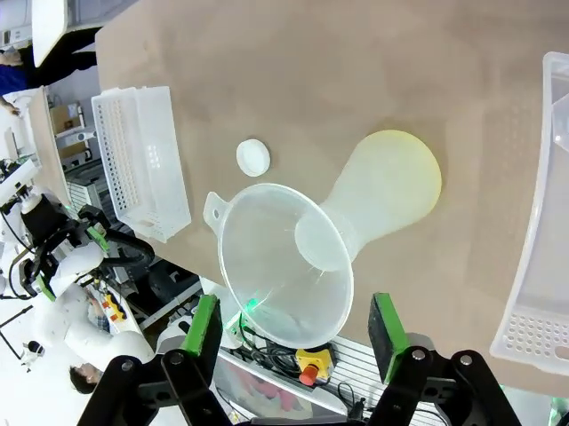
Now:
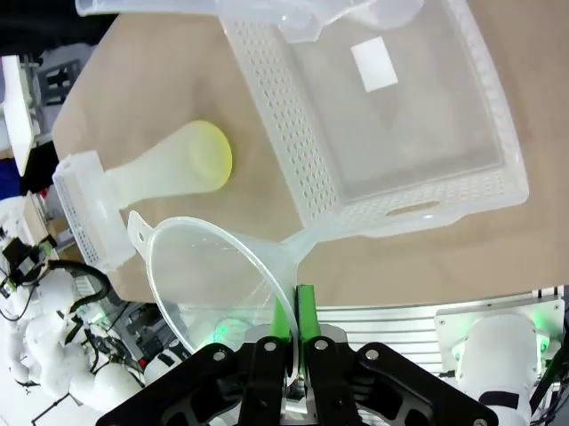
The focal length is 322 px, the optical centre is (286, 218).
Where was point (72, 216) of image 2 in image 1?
[107, 150]
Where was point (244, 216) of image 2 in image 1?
[387, 263]
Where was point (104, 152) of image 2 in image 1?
[183, 92]
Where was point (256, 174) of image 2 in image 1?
[431, 235]
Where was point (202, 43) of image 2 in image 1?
[434, 47]
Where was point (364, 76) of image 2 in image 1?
out of view
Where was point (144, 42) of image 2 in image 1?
out of view
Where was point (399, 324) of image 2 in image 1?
hidden
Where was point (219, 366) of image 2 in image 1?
on the gripper
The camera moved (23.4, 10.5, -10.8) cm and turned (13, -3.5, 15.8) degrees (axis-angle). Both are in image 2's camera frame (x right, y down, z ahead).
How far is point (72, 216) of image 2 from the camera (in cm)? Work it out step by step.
Same point in image 1: (107, 150)
Lens distortion: too large to triangulate
Estimated depth ~ 75.8 cm
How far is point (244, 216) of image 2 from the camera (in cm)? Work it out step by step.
Same point in image 1: (387, 263)
Lens distortion: small
Without the rotation = (387, 263) rotated by (-13, 3.5, -15.8) degrees = (434, 307)
Shift in x = 434 - 244 = 190 px
Pixels from centre = 434 - 286 = 148 px
Depth = (focal length * move right - pixels from centre * move ahead) / shift = (322 * 23.4 - 148 * (-10.8)) / 190 = (7534.8 - (-1598.4)) / 190 = 9133.2 / 190 = 48.1 cm
